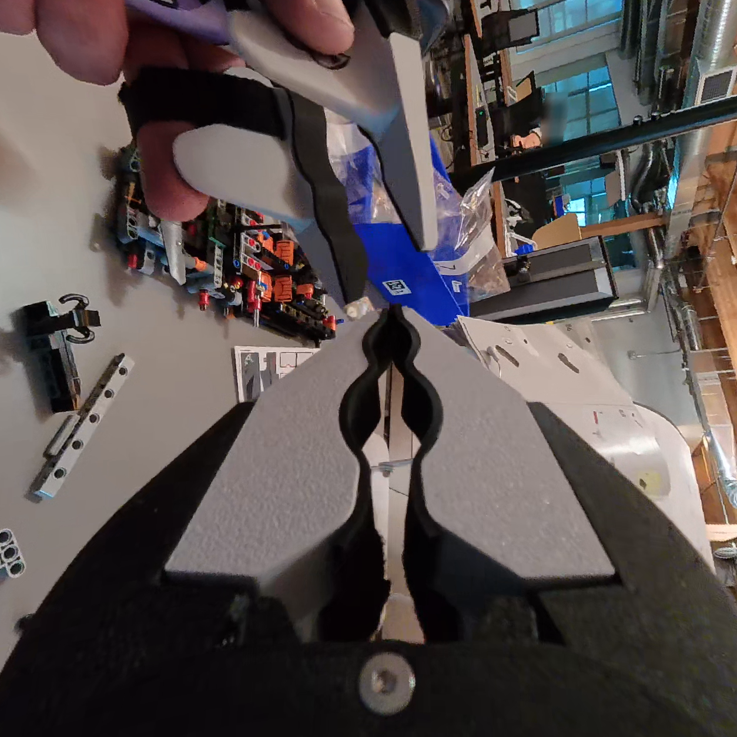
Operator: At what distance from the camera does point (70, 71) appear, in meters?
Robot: 0.15 m
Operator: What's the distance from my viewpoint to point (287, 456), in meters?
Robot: 0.08 m
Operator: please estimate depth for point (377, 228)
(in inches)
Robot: 21 in
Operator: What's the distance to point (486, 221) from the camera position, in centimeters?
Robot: 60 cm
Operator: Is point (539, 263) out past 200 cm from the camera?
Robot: No
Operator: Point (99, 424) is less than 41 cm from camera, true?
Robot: Yes
